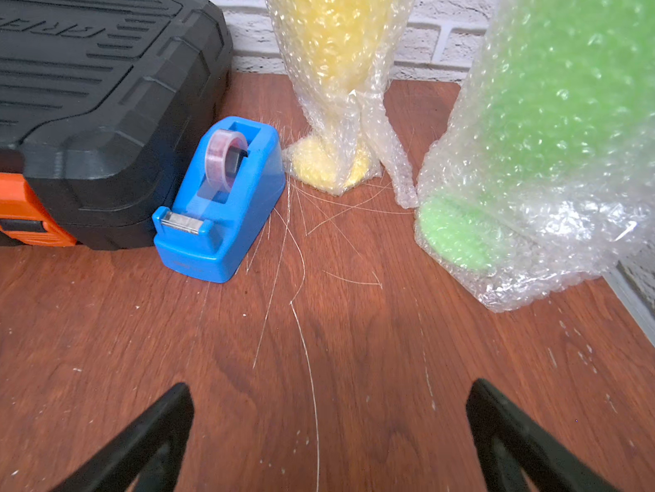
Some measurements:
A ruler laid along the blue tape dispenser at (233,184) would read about 119 millimeters.
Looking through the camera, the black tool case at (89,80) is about 188 millimeters away.
